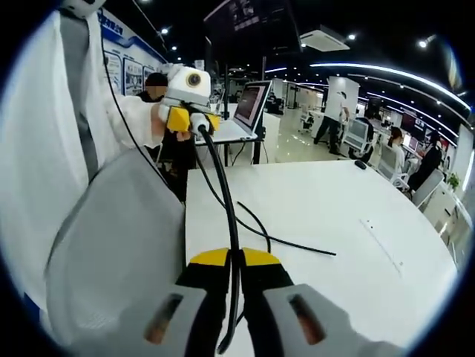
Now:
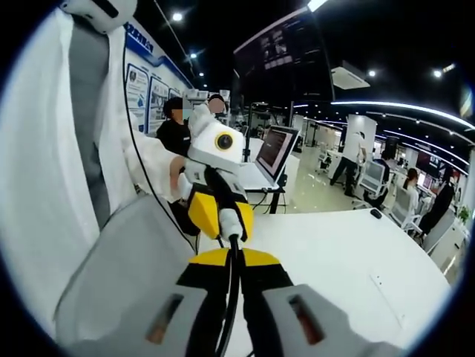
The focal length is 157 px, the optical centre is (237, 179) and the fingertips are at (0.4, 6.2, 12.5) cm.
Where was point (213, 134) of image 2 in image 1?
[184, 75]
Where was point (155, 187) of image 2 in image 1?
[137, 137]
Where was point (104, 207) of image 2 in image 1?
[92, 161]
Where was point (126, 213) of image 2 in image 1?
[112, 166]
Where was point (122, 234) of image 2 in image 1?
[109, 186]
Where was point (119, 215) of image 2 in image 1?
[106, 169]
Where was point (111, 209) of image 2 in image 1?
[99, 164]
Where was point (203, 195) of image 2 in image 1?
[178, 109]
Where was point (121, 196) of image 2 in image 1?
[107, 152]
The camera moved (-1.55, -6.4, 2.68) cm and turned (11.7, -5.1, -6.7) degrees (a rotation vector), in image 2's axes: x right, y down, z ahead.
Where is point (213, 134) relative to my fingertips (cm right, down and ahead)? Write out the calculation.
In image 1: (184, 75)
Lens distortion: too large to triangulate
Estimated depth ≈ 21.6 cm
Right of the camera ≈ -3.5 cm
Down from the camera ≈ -6.4 cm
From the fingertips = (right, down, depth) − fingertips = (-3.5, -6.4, 21.6) − (0.4, 6.2, 12.5) = (-3.9, -12.6, 9.1) cm
Between the fingers? no
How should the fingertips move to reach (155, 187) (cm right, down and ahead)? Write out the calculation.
In image 1: (137, 137)
Lens distortion: too large to triangulate
Estimated depth ≈ 28.2 cm
Right of the camera ≈ -16.4 cm
Down from the camera ≈ 1.6 cm
From the fingertips = (right, down, depth) − fingertips = (-16.4, 1.6, 28.2) − (0.4, 6.2, 12.5) = (-16.8, -4.6, 15.7) cm
Between the fingers? no
